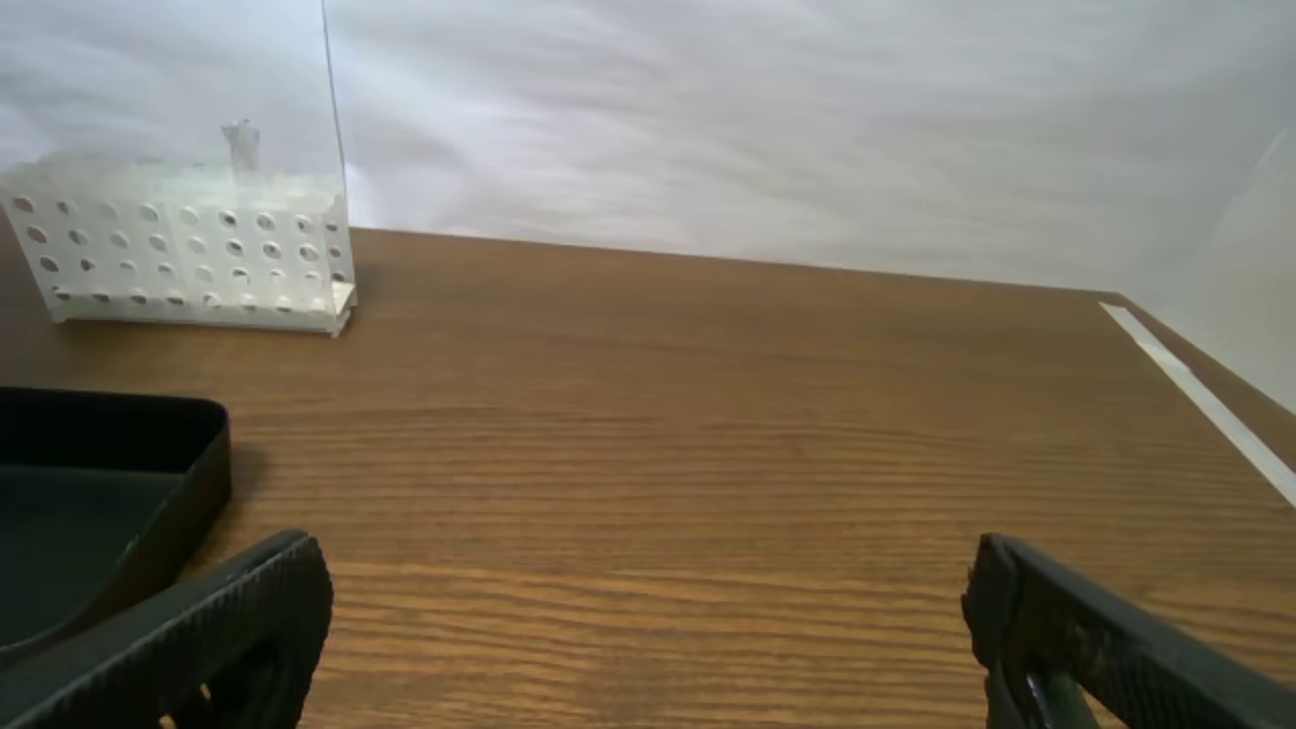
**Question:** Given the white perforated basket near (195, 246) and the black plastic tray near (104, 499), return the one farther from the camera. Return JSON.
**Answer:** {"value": "white perforated basket"}

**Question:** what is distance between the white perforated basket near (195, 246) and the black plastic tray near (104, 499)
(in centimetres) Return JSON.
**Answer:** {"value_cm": 17.6}

